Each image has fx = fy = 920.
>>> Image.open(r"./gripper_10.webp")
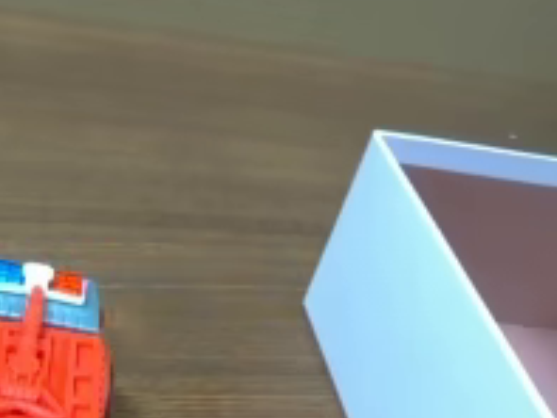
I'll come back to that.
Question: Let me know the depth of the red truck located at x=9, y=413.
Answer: 8.8 inches.

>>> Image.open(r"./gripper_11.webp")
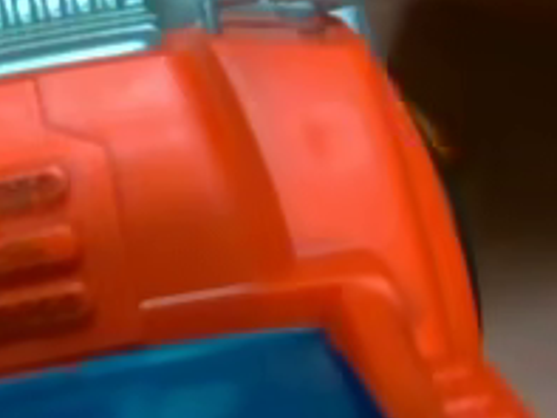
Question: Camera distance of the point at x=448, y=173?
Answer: 7.4 inches.

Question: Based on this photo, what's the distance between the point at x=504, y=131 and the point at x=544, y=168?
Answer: 0.4 inches.

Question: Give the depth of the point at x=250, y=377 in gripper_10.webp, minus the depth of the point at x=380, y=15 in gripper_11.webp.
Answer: 7.0 inches.

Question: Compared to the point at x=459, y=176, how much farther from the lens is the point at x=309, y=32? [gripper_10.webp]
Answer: 11.2 inches.

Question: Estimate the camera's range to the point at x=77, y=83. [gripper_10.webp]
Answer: 21.1 inches.

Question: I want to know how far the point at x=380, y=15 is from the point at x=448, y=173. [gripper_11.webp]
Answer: 1.3 inches.

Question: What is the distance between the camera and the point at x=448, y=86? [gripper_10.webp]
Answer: 27.4 inches.

